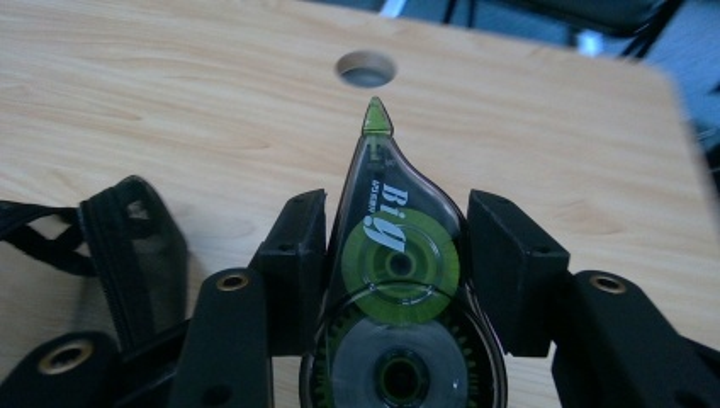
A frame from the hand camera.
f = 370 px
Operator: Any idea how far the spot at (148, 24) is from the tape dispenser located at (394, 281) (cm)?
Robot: approximately 36.4cm
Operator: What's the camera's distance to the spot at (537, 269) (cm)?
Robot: approximately 7.0cm
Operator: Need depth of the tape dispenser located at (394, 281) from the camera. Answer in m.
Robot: approximately 0.080m
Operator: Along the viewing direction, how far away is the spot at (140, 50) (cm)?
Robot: approximately 30.8cm
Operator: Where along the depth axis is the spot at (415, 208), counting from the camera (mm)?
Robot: approximately 86mm
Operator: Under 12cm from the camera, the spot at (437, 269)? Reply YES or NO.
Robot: YES
